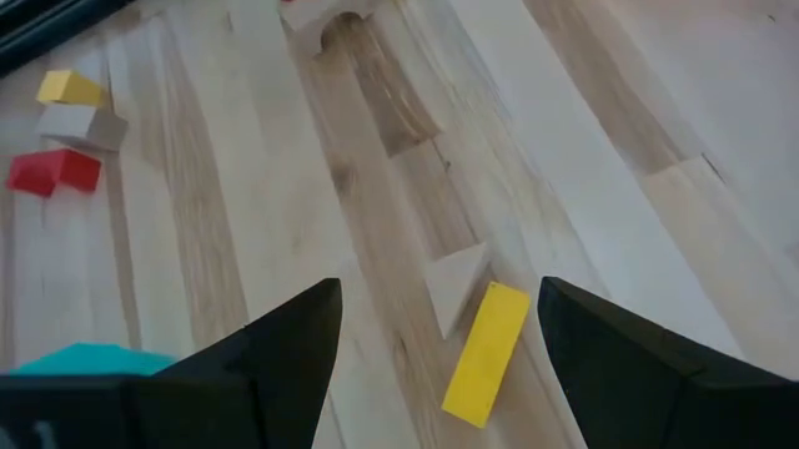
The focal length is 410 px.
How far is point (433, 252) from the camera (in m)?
0.258
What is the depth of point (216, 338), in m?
0.282
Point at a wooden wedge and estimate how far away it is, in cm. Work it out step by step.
Position in the image: (455, 286)
Opposite edges: (425, 269), (471, 294)
Size in the image = √((471 - 425)² + (294 - 269)²) = 52 px
Physical size ≈ 2.8 cm
Distance from the camera = focal length · physical size / size in the image = 410 · 2.8 / 52 = 22.1 cm
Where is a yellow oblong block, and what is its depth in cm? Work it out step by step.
Position in the image: (486, 353)
Opposite edges: (462, 419), (511, 287)
Size in the image = √((511 - 462)² + (419 - 287)²) = 141 px
Physical size ≈ 7.5 cm
Distance from the camera = focal length · physical size / size in the image = 410 · 7.5 / 141 = 21.8 cm
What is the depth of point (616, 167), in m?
0.243
